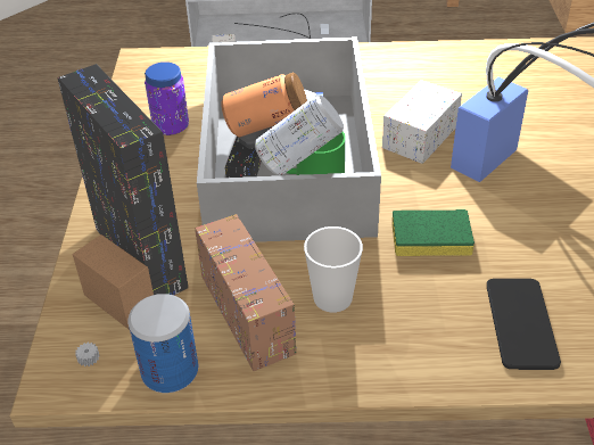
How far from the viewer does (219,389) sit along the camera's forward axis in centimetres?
103.4

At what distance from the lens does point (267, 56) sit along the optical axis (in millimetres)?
1431

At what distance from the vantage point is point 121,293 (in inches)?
41.67

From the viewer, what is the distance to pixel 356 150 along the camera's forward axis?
1.38 metres

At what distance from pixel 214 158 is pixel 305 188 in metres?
0.24

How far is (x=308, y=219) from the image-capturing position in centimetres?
119.7

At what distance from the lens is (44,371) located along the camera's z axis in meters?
1.06

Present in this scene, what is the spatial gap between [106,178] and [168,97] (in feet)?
1.11

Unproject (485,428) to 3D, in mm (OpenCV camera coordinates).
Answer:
(471, 514, 2063)

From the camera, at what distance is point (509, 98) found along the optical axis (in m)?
1.27

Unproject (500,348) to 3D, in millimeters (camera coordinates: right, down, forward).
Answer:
(263, 163, 1063)

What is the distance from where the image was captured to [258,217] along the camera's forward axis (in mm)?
1192

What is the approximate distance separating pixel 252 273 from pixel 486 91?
508mm

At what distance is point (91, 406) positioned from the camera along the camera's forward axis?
1.02 meters

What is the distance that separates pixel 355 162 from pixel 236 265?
0.38 meters

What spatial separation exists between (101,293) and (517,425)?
132.9 cm

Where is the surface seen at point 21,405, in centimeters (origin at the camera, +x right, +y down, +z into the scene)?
(-34.4, 22.8, 102.4)
